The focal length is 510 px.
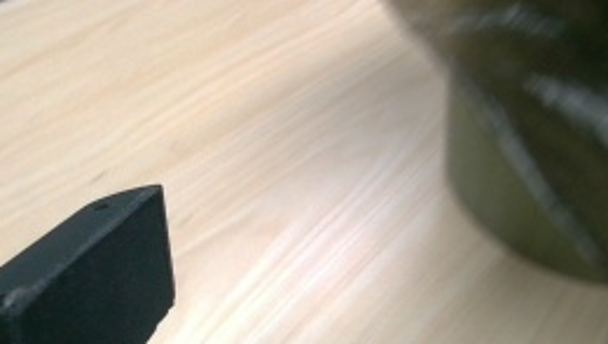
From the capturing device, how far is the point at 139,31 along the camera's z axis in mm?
428

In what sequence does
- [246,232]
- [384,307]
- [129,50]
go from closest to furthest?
[384,307] < [246,232] < [129,50]

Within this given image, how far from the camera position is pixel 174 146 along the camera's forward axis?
0.325m

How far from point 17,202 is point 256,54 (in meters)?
0.185

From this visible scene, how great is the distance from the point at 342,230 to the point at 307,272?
0.031 meters

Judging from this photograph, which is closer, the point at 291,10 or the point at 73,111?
the point at 73,111

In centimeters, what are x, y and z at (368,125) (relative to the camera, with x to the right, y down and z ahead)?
(4.2, -3.0, 32.6)

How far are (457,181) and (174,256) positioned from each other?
0.153 meters

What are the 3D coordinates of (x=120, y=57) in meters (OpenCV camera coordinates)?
(-0.135, -0.086, 0.401)

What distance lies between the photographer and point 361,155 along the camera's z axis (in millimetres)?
306

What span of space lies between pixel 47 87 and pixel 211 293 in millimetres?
220

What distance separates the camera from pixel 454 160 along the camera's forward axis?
26.7 centimetres

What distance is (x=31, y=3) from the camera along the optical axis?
473mm

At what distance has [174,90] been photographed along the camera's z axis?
0.368 meters

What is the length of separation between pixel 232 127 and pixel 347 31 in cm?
14.0

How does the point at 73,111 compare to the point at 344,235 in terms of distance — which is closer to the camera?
the point at 344,235

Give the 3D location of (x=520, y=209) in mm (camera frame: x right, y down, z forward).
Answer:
(102, 18, 228)

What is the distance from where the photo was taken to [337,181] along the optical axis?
29.3 centimetres

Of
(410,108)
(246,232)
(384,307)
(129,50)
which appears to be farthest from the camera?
(129,50)

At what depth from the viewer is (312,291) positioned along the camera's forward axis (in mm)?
244

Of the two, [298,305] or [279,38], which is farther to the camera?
[279,38]

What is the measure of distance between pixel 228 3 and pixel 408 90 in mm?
196

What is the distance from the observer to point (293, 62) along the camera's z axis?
0.384 meters
